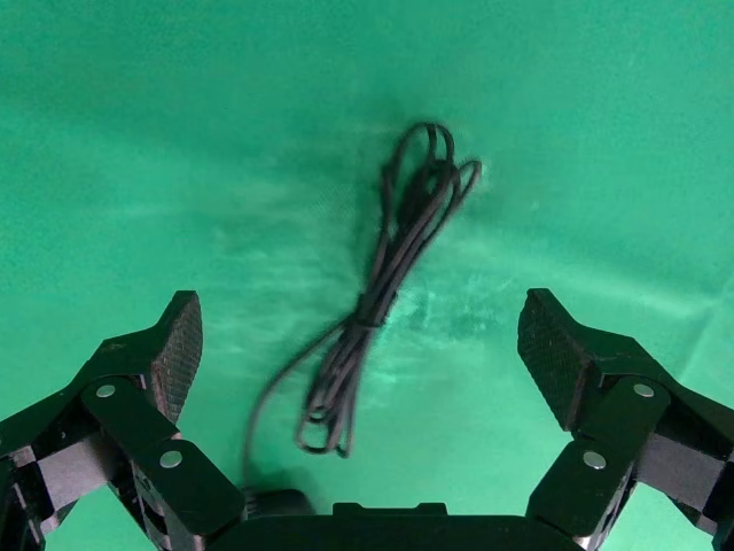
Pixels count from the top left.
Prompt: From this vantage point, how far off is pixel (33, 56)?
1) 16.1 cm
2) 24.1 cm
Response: 1

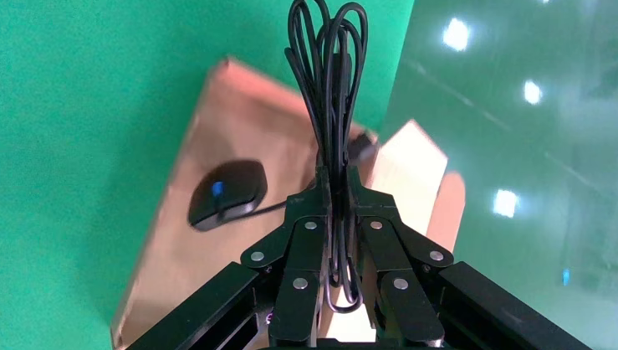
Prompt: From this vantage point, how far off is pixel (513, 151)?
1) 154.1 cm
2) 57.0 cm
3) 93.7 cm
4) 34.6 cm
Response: 1

